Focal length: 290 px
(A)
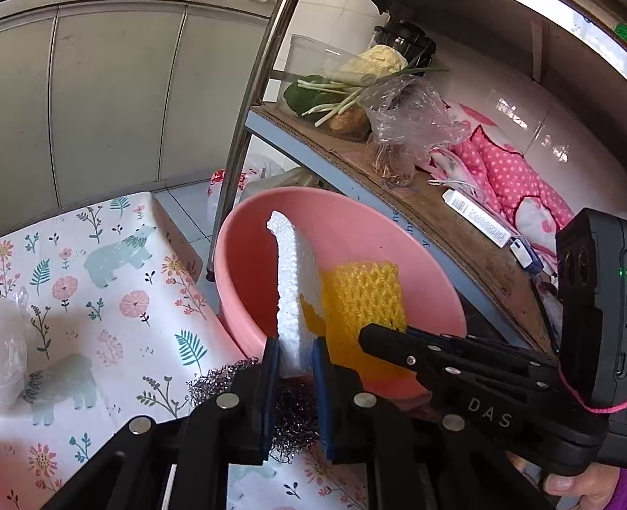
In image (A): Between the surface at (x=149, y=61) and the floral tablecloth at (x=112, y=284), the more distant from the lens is the surface at (x=149, y=61).
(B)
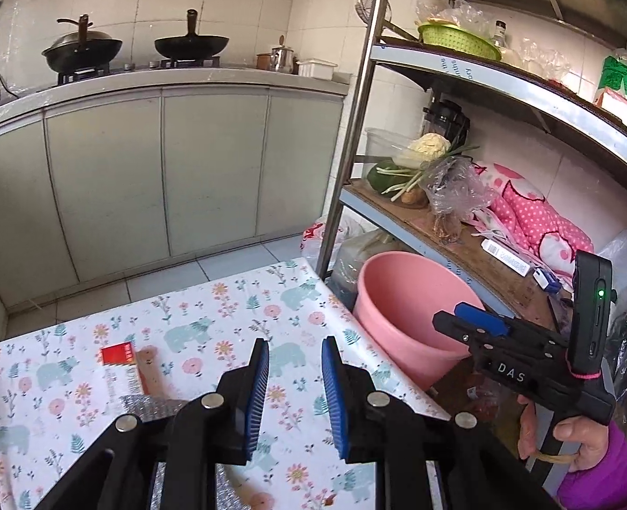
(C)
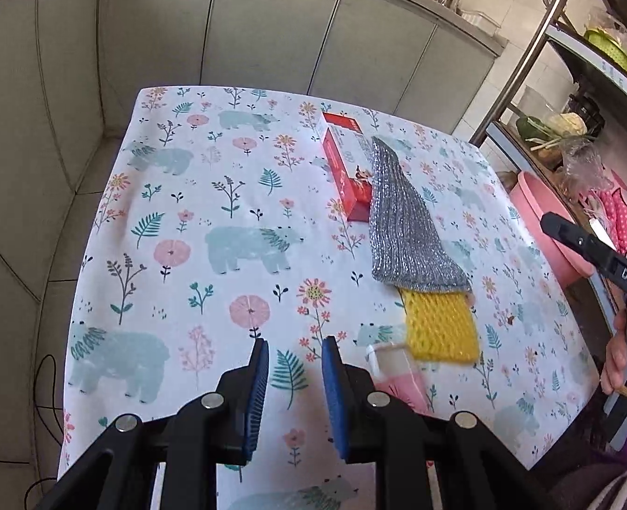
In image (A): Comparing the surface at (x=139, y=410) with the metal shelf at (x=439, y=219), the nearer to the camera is the surface at (x=139, y=410).
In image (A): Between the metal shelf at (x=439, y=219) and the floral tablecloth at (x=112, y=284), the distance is 0.384 m.
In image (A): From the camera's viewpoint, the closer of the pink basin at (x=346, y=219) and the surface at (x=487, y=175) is the pink basin at (x=346, y=219).
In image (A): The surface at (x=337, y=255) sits 0.340 m from the camera.
